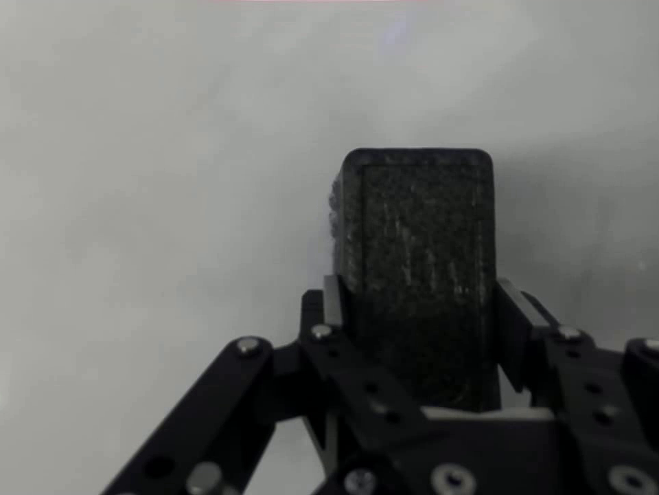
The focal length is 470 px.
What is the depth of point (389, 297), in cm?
15.5
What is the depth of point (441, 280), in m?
0.156
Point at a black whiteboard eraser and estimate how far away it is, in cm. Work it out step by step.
Position in the image: (425, 221)
Edge pixels: (342, 280), (494, 277)
Size in the image = sqrt((494 - 342)^2 + (280 - 277)^2) = 152 px
Real size ≈ 5.1 cm
Depth = focal length * real size / size in the image = 470 * 5.1 / 152 = 15.8 cm
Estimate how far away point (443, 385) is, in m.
0.153
